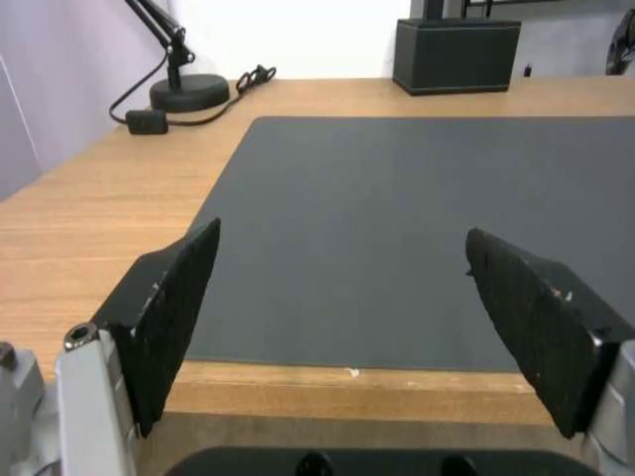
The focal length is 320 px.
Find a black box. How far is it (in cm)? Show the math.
Pixel: (444, 57)
Edge pixels: (395, 57), (514, 57)
Apparent size = 514 − 395 = 119 px
Actual size ≈ 21.7 cm
Depth = focal length × actual size / apparent size = 320 × 21.7 / 119 = 58.4 cm
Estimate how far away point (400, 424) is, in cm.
18.3
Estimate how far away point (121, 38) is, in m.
0.706
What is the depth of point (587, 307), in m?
0.079
